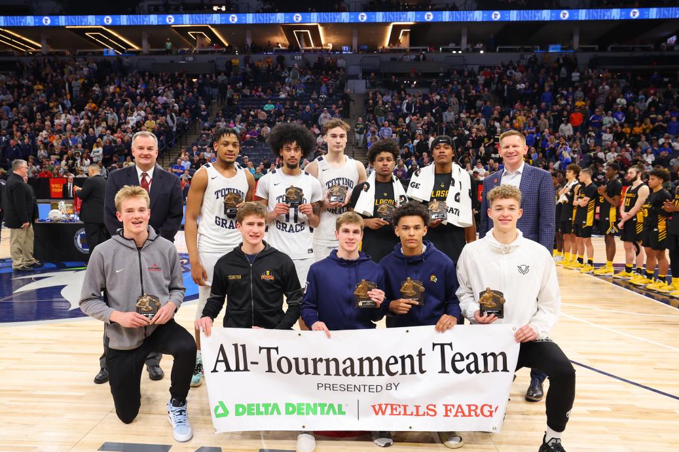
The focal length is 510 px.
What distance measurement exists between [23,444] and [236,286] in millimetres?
1607

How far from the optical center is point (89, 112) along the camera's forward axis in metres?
21.7

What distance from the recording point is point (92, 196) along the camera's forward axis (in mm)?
6812

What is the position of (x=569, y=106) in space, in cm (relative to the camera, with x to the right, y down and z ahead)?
(938, -485, 2110)

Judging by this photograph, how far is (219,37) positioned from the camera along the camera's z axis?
107ft

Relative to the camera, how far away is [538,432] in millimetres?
3345

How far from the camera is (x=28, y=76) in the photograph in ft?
85.0

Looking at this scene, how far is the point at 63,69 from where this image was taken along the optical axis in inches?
1042

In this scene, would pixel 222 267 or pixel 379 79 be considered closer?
pixel 222 267

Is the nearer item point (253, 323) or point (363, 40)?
point (253, 323)

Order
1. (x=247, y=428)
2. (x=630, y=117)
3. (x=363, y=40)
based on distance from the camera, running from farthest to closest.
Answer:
(x=363, y=40), (x=630, y=117), (x=247, y=428)

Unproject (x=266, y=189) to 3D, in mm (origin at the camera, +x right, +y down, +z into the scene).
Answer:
(-586, -291, 4059)

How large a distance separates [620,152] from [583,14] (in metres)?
12.7

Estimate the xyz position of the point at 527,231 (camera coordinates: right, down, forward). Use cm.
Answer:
(146, 5, 399)

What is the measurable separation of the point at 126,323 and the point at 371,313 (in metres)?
1.60

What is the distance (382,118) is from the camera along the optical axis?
68.1 feet

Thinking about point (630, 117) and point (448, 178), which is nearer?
point (448, 178)

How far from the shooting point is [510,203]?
3206mm

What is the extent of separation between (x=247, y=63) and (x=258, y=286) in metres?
24.8

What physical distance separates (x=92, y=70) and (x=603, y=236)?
24.5 metres

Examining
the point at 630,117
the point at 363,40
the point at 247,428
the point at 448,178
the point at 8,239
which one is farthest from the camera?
the point at 363,40

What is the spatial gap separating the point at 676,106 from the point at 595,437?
2259cm

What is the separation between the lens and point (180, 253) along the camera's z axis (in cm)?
1033
